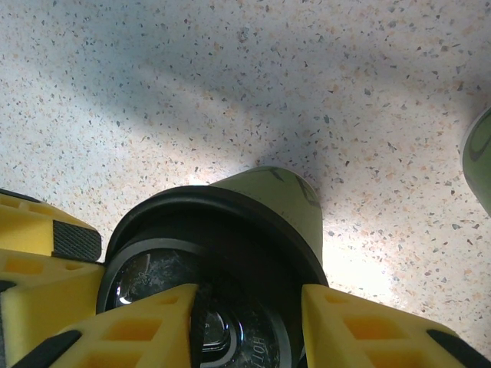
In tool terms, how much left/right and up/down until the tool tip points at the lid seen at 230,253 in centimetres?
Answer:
To aim the arm at the lid seen at 230,253, jog it 0.6 centimetres to the left and 1.8 centimetres up.
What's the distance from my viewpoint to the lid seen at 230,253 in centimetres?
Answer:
The depth at the lid seen at 230,253 is 8.5 centimetres.
